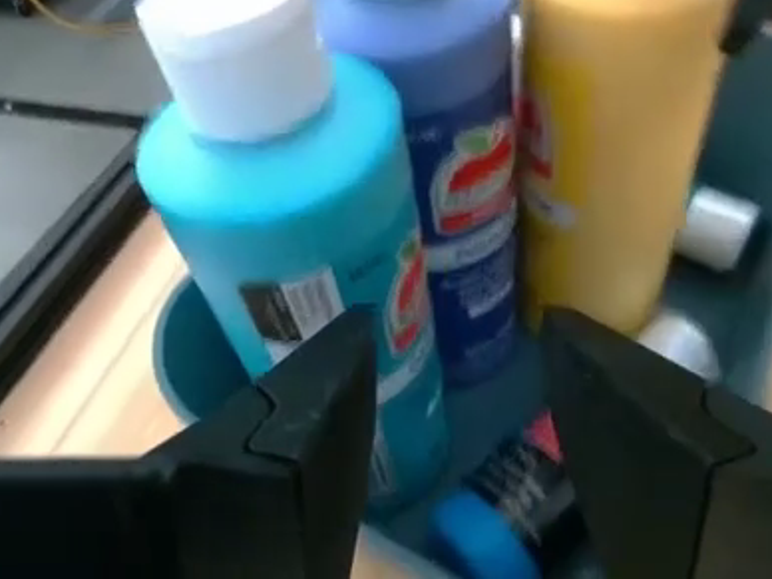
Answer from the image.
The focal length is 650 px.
Operator: To nest the yellow bottle at (619, 124) onto the light blue bottle at (291, 192), which horizontal direction must the yellow bottle at (619, 124) move as the camera sees it: left or right?
Robot: left
Operator: If this photo were flipped top to bottom, would the darker blue bottle at (450, 144) appear to the right or left of the light blue bottle at (291, 192)?
Robot: right
Operator: Seen from the reverse side of a transparent slide of this photo, which side of the yellow bottle at (619, 124) is the darker blue bottle at (450, 144) on: left or right?
Robot: right
Operator: First claim: the light blue bottle at (291, 192) is closer to the camera than the yellow bottle at (619, 124). Second claim: the yellow bottle at (619, 124) is closer to the camera than the light blue bottle at (291, 192). Which should be rejected, the second claim or the first claim?
Robot: the second claim
